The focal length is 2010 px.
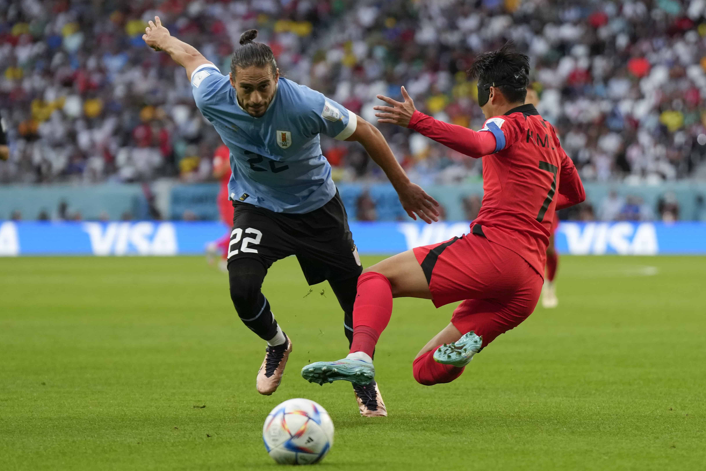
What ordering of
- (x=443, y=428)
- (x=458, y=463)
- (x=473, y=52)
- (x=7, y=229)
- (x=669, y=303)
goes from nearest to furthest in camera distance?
1. (x=458, y=463)
2. (x=443, y=428)
3. (x=669, y=303)
4. (x=7, y=229)
5. (x=473, y=52)

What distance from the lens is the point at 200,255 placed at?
4728cm

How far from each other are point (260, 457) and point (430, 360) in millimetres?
2498

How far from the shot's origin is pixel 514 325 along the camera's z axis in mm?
11361

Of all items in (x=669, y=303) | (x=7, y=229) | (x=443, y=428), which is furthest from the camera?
(x=7, y=229)

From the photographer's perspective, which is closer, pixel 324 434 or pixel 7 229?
pixel 324 434

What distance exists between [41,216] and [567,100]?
569 inches

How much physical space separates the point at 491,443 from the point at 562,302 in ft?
56.6

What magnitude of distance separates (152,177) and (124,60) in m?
8.11

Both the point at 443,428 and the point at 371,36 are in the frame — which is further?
the point at 371,36

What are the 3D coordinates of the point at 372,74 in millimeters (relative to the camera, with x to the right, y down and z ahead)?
(549, -4645, 58055)

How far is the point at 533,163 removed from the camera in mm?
10938

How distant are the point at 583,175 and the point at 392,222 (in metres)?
5.26

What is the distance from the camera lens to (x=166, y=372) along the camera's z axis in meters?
15.0

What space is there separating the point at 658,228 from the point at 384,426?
37.0 m

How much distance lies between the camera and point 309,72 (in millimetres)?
58803

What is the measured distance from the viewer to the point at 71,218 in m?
49.1

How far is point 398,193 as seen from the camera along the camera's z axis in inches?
443

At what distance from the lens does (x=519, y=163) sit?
1088cm

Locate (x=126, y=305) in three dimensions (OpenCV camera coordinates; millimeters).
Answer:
(-2870, 891, 25545)

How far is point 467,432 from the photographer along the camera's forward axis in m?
10.3

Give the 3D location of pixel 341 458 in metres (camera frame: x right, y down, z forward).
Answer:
(-0.05, 1.00, 9.08)
